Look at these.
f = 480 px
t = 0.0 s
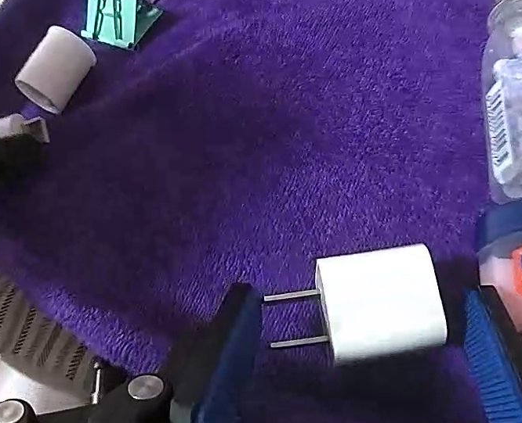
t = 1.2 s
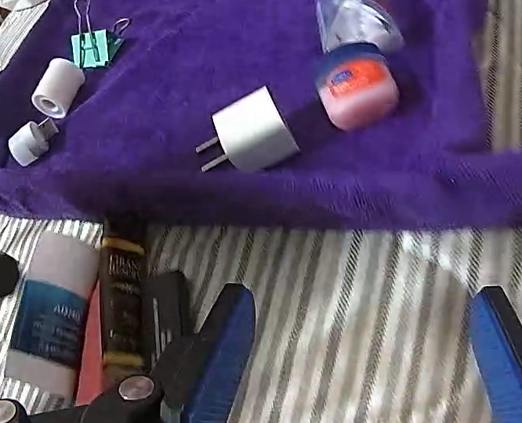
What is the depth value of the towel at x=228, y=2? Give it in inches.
11.9 inches
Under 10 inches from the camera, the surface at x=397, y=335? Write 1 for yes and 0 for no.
1
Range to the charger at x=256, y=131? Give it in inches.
8.0 inches
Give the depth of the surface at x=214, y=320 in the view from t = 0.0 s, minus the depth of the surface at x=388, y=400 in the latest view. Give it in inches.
-2.1 inches
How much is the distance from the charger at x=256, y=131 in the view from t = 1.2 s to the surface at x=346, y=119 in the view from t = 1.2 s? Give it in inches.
1.6 inches
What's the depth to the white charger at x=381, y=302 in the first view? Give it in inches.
4.5 inches
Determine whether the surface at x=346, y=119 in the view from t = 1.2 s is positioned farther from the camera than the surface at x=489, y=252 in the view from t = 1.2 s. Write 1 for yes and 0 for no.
1
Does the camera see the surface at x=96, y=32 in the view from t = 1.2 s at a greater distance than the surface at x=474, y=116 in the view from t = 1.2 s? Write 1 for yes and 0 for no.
1
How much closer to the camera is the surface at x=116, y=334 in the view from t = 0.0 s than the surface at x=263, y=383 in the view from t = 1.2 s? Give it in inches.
2.2 inches
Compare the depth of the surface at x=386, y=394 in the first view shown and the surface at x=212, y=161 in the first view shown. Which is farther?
the surface at x=212, y=161 in the first view shown
